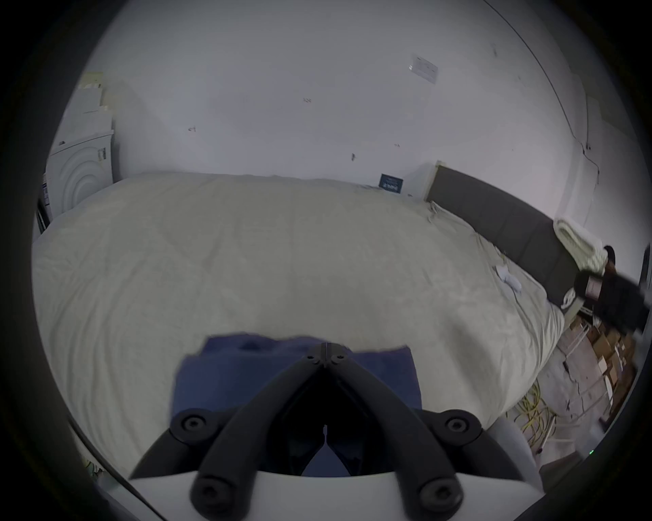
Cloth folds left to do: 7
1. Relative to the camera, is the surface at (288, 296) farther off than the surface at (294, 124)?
No
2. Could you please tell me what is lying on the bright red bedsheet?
The sheet is pale, not red; a folded blue cloth lies on it.
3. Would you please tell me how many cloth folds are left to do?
7 folds
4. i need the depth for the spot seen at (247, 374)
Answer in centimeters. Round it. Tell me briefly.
That's 16 centimeters.
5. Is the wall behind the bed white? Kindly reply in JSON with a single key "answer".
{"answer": "yes"}
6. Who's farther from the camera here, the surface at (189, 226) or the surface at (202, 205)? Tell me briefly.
The farther one is the surface at (202, 205).
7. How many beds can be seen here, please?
There is one bed in view.
